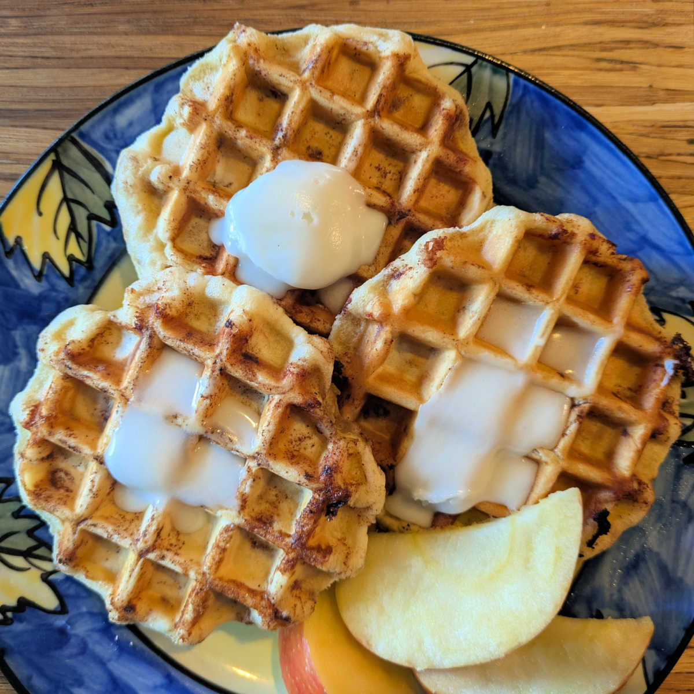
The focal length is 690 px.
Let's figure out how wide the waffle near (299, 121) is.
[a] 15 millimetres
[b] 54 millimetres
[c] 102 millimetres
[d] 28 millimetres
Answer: c
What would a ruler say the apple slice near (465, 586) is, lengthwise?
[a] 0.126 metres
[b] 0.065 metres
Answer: b
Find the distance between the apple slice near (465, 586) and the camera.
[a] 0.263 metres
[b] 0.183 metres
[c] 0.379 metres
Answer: b
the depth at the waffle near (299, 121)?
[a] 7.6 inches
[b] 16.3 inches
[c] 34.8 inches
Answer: a
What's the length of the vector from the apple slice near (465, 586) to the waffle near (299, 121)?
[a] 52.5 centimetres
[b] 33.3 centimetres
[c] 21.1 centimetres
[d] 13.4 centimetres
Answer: d
